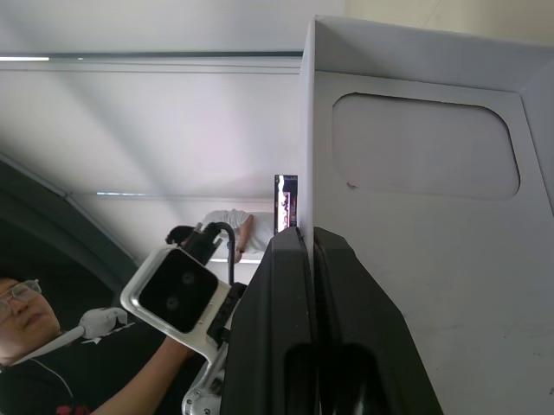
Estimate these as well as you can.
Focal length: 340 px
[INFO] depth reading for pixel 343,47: 13.3 centimeters
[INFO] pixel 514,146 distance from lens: 14.5 centimeters
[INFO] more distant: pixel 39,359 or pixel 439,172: pixel 39,359
